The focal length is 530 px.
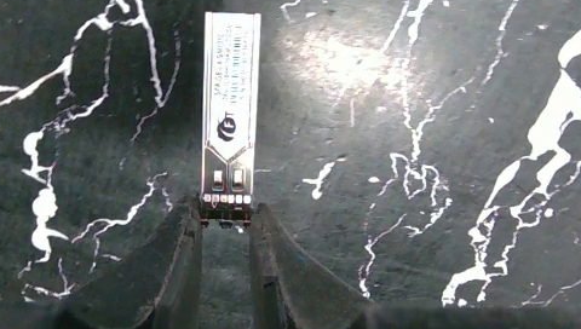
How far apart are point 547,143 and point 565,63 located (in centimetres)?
3.0

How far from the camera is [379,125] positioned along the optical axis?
18.4 cm

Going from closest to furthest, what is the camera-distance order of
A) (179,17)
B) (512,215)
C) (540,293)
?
(179,17) → (512,215) → (540,293)

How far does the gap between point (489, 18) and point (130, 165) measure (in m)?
0.128

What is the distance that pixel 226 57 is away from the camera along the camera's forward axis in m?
0.123

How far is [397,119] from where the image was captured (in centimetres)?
18.3

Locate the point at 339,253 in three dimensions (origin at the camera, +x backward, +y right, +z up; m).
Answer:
(-0.212, 0.019, -0.035)

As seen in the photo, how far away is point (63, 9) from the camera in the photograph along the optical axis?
0.494 ft

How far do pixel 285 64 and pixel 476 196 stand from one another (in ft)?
0.298

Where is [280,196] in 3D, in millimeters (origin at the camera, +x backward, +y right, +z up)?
(-195, -4, -12)

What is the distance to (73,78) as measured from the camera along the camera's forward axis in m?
0.162

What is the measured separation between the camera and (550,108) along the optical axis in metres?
0.188

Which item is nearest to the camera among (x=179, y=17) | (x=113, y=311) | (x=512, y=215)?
(x=113, y=311)

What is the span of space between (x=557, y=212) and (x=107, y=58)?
17.6 cm

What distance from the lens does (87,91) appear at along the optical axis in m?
0.165

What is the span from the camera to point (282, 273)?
0.306 feet

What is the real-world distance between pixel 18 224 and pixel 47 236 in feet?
0.038

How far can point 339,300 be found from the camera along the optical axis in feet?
0.271

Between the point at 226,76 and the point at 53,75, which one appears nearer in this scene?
the point at 226,76

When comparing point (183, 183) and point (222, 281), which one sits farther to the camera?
point (222, 281)

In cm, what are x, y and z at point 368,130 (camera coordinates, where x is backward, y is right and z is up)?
(-18.4, 2.6, 1.2)

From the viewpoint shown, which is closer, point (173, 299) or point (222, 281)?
point (173, 299)

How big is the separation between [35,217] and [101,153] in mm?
39
